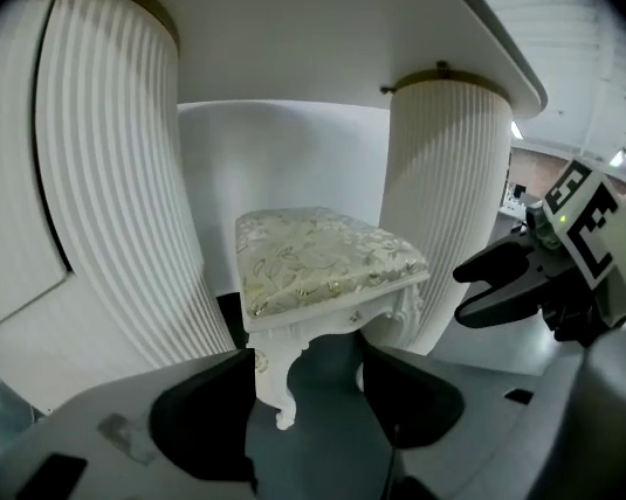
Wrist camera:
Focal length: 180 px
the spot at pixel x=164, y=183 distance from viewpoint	16 cm
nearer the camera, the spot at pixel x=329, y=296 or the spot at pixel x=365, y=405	The spot at pixel x=329, y=296
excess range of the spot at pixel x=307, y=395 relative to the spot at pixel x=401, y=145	8 cm
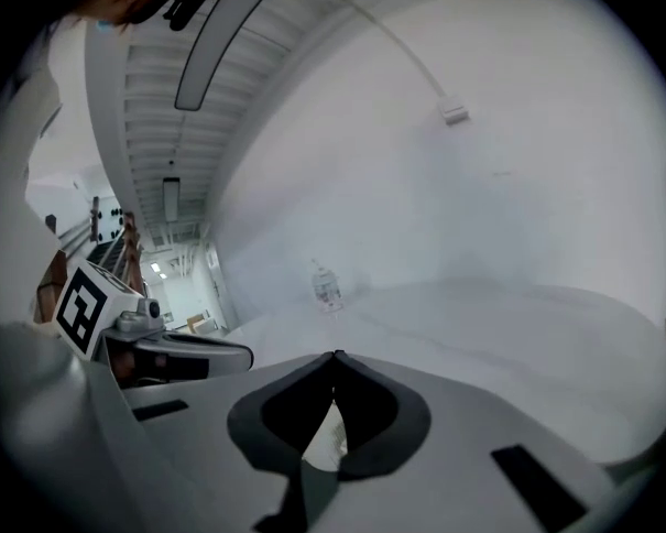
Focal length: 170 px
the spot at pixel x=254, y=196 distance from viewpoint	107 cm
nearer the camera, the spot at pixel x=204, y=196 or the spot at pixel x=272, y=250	The spot at pixel x=272, y=250
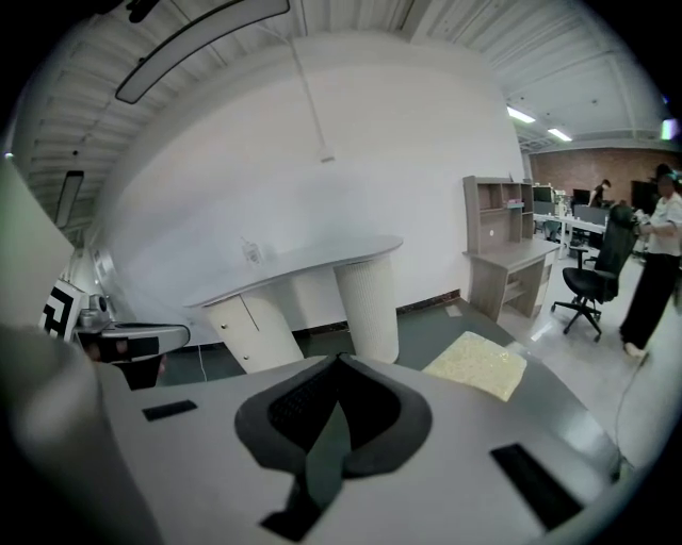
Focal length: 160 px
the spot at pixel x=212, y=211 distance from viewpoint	95 cm
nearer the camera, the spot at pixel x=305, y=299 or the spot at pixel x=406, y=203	The spot at pixel x=406, y=203
